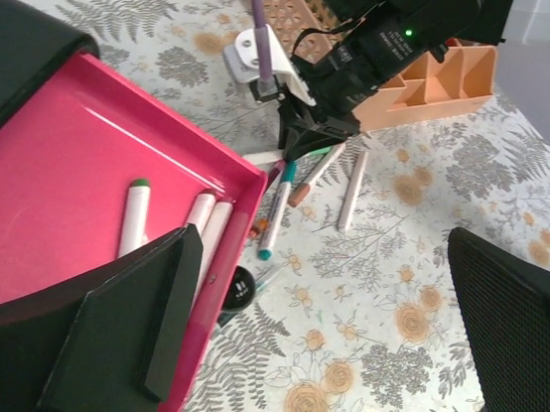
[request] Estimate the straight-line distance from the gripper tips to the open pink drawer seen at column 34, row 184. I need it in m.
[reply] 0.189 m.
